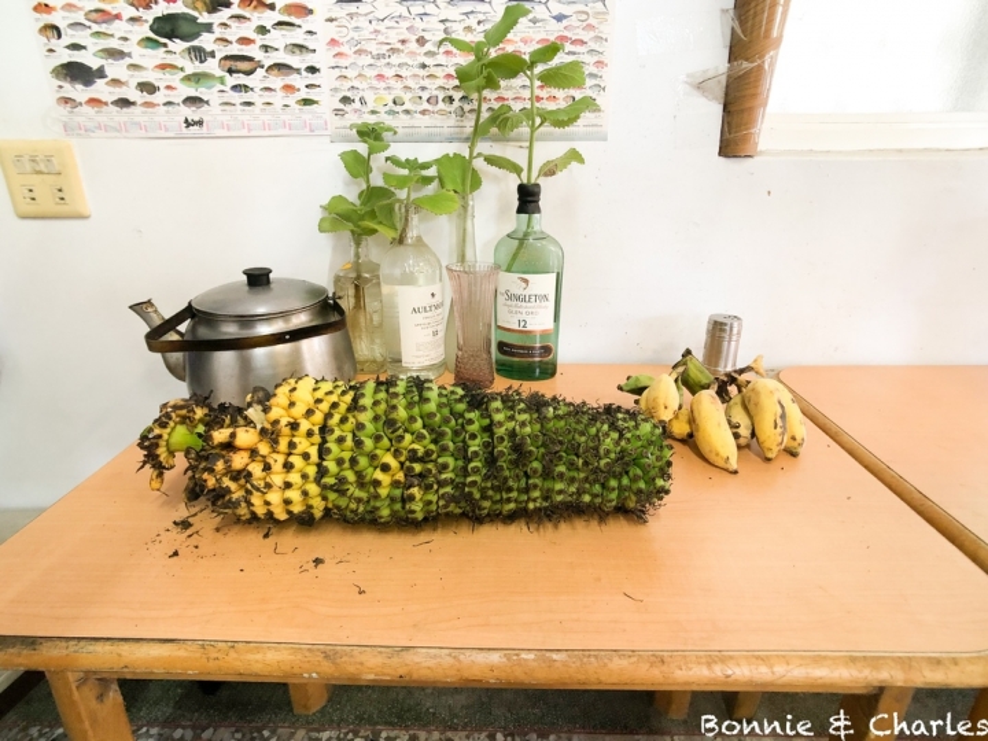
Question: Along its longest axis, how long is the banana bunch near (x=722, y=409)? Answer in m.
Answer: 0.248 m

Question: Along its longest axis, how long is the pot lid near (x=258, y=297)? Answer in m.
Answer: 0.171 m

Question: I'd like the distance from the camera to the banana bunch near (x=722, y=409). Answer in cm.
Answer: 78.4 cm

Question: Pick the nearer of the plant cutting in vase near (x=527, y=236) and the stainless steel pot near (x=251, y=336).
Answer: The stainless steel pot

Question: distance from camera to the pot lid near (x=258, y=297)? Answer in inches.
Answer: 31.0 in

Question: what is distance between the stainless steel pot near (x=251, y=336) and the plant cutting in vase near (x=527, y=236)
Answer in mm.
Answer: 418 mm

